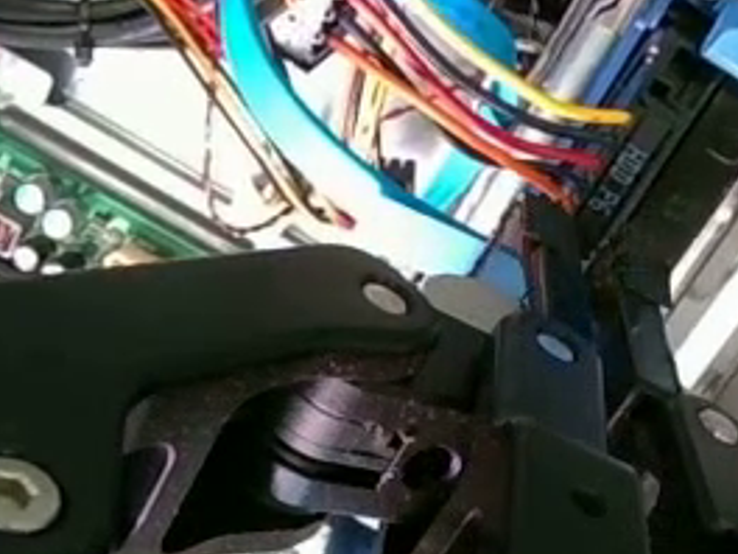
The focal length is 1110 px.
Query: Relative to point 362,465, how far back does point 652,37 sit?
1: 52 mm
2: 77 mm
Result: 1: 52 mm
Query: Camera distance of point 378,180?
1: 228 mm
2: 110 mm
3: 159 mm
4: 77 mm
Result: 3: 159 mm
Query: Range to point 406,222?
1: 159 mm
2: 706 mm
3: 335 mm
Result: 1: 159 mm
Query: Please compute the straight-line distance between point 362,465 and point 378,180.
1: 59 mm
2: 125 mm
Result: 1: 59 mm
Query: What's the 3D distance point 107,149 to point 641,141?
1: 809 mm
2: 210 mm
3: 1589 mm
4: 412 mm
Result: 2: 210 mm
